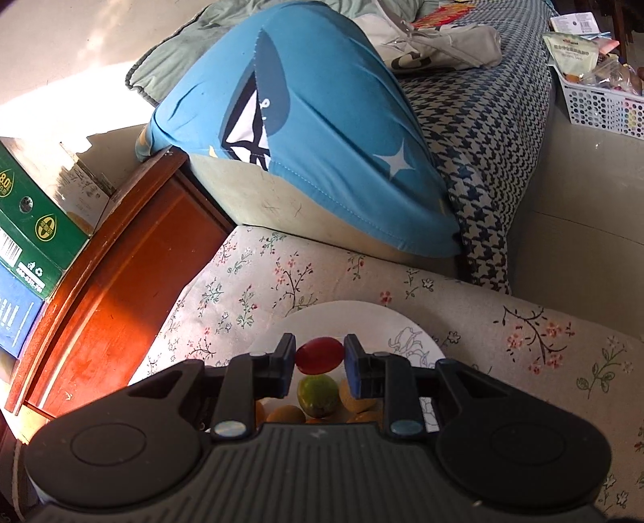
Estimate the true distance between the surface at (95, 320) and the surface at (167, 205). 19.5 cm
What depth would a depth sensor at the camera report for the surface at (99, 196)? 47.3 cm
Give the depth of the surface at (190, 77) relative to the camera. 20.2 cm
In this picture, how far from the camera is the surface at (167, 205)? 37.1 cm
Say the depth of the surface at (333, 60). 13.5 cm
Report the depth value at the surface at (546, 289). 44.4 cm
